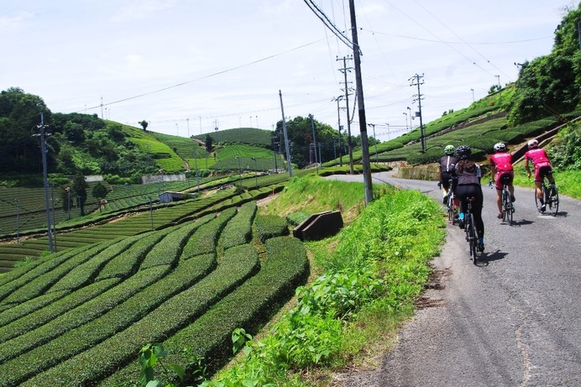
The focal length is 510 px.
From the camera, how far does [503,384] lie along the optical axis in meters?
5.11

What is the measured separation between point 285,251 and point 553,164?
14.5 m

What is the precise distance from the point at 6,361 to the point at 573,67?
4623 centimetres

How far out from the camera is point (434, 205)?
50.5 feet

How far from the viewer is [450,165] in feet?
44.1

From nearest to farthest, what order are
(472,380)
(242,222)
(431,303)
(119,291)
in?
1. (472,380)
2. (431,303)
3. (119,291)
4. (242,222)

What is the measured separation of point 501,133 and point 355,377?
39474 mm

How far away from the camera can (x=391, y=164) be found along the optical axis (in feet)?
241

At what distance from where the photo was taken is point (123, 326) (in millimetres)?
14820

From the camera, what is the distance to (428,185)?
30234mm

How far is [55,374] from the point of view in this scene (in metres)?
11.4

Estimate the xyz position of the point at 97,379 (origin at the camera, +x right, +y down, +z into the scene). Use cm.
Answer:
(-417, 402, 1113)

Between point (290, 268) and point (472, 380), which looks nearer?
point (472, 380)

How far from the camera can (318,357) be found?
6094 mm

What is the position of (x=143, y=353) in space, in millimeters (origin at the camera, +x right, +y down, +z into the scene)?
(-1406, 1530, 4902)

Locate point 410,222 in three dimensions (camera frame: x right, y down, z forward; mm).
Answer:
(3046, 743, 12992)

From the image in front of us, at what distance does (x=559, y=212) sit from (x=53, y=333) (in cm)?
1484

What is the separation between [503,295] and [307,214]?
940 inches

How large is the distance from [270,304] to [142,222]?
45.0 m

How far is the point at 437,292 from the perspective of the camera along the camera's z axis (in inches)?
328

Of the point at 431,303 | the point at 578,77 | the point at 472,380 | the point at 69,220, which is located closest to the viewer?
the point at 472,380

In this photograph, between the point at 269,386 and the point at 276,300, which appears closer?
the point at 269,386

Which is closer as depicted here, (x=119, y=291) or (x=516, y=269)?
(x=516, y=269)
